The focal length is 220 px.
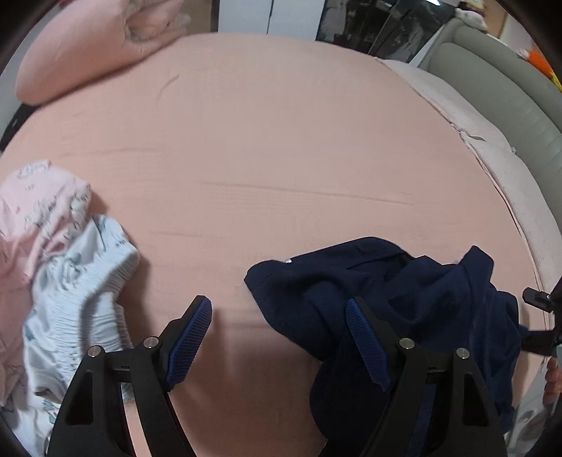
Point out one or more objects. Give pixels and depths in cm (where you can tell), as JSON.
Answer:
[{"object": "dark navy garment", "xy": [404, 299], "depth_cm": 13.2}, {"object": "pink pillow", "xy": [81, 63]}, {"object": "grey padded surround", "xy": [509, 105]}, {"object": "pink bed", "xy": [281, 148], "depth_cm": 23.6}]

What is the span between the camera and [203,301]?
108mm

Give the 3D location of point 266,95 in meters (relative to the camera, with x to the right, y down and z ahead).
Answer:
(-0.019, -0.242, 0.302)

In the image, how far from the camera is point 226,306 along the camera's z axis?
0.148m

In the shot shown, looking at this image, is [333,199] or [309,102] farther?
[309,102]

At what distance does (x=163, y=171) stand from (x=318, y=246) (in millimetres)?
175

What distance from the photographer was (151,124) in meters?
0.237

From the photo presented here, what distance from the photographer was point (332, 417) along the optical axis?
0.105 m

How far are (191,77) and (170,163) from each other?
285 millimetres

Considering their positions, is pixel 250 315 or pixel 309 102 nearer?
pixel 250 315

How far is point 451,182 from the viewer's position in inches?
11.00

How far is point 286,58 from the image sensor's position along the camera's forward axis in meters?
0.437

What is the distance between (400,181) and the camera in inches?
9.66

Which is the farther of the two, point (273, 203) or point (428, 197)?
point (428, 197)

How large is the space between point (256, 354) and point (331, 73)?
1.963 feet

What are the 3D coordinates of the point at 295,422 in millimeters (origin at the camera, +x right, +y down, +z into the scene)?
(12, 127, 113)

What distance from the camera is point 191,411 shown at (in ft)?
0.351

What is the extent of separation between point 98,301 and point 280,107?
0.327 m
